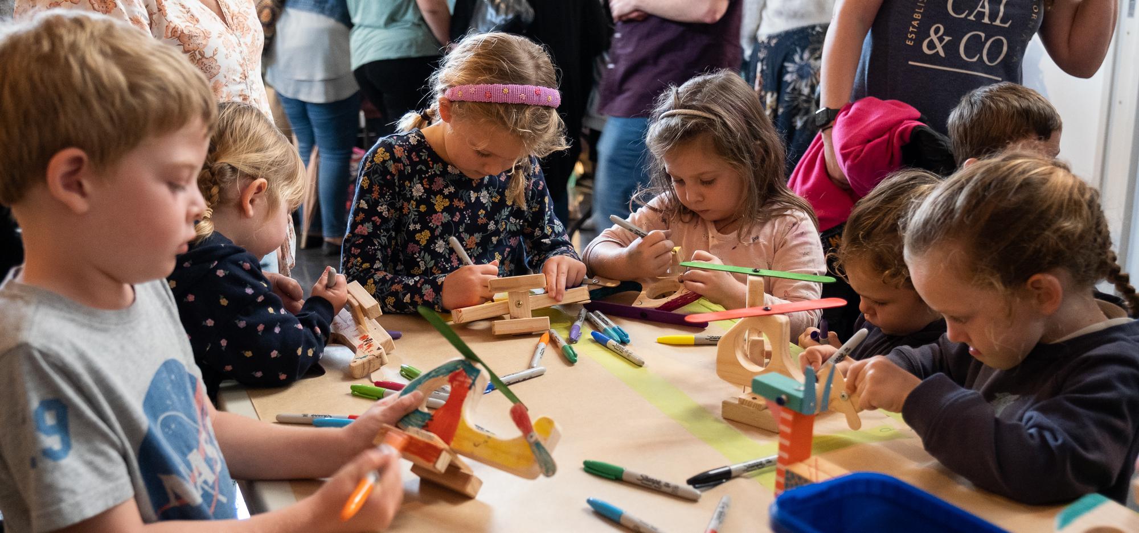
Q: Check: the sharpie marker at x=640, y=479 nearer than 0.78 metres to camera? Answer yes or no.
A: No
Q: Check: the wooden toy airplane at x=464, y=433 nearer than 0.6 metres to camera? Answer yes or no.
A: No
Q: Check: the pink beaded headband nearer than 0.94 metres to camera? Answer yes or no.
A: No
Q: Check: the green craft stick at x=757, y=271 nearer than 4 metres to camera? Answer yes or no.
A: Yes
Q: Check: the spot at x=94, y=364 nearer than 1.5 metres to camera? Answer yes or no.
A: Yes
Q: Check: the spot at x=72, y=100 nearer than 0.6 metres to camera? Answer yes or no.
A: No
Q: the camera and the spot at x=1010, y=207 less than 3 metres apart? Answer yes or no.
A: Yes
